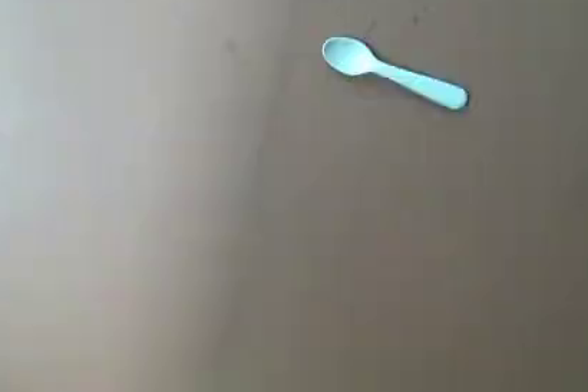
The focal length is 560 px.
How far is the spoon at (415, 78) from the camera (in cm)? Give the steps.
Real size ≈ 16.0 cm
Edge pixels: (321, 47), (468, 96)
Apparent size = √((468 − 321)² + (96 − 47)²) = 155 px
Distance from the camera = focal length × real size ÷ apparent size = 560 × 16.0 ÷ 155 = 57.8 cm
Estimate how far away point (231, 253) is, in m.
0.605
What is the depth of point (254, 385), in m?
0.651
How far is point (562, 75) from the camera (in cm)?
56.9
